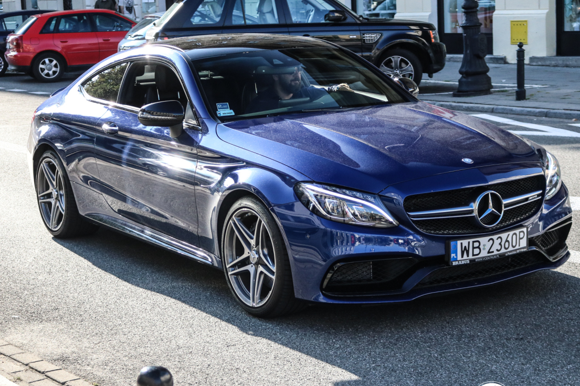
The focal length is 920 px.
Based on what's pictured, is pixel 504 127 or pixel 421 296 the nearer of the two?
pixel 421 296

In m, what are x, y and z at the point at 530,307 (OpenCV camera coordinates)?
(1.31, 0.62, 5.01)

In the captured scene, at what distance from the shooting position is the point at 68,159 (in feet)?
22.2

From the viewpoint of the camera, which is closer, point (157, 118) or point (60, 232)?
point (157, 118)

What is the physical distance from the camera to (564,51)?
764 inches

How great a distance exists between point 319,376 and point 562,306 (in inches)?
61.9

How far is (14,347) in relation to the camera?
476cm

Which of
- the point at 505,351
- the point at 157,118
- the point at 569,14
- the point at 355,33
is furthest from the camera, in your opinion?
the point at 569,14

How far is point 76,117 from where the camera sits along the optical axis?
6.71m

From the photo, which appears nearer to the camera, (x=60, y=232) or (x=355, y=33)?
(x=60, y=232)

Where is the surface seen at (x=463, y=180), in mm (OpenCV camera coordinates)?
(885, -63, 4673)

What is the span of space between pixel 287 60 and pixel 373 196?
180 centimetres

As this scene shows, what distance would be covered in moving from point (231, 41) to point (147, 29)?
10631 millimetres

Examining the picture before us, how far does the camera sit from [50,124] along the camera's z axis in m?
7.06

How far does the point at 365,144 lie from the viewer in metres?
4.94

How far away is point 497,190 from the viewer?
188 inches

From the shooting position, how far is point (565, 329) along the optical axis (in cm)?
465

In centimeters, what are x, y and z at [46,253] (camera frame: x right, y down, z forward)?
(-180, 45, 680)

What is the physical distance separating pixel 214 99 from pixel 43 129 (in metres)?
2.06

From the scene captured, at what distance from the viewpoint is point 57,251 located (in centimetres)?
686

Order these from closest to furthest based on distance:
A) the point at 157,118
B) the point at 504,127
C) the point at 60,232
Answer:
1. the point at 157,118
2. the point at 60,232
3. the point at 504,127

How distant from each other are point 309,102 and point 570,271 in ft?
6.34

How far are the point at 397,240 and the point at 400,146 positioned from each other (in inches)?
25.0
